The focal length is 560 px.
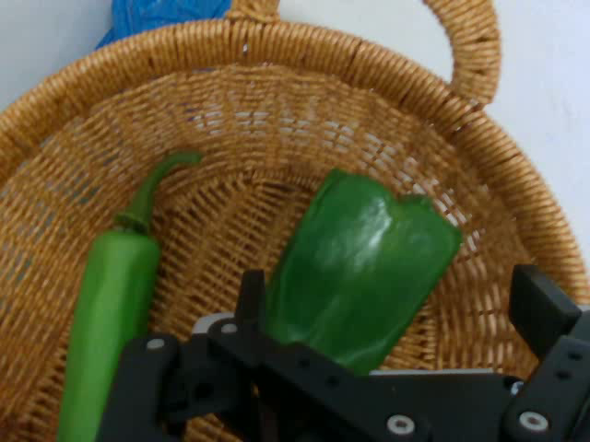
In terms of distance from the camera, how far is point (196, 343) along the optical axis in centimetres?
14.0

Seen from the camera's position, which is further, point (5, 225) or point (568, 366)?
point (5, 225)

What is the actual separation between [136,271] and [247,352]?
0.136 metres

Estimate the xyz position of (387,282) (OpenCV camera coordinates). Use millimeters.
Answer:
(35, 23, 210)

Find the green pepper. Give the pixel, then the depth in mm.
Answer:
[364, 267], 209 mm

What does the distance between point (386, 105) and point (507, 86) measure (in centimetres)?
9.2

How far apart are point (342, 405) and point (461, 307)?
0.163 m

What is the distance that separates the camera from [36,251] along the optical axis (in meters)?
0.264

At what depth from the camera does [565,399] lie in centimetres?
10.1

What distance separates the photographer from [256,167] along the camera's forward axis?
273 millimetres

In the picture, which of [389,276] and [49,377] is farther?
[49,377]

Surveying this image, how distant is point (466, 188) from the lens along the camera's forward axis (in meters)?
0.237

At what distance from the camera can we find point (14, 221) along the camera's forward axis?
0.253 m

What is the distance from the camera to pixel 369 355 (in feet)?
0.695

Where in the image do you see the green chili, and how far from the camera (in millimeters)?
(111, 304), 241 millimeters

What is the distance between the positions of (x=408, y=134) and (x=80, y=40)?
0.179 meters

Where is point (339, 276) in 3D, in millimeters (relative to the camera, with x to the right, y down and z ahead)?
(17, 21, 209)

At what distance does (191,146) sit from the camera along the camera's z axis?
0.884 ft
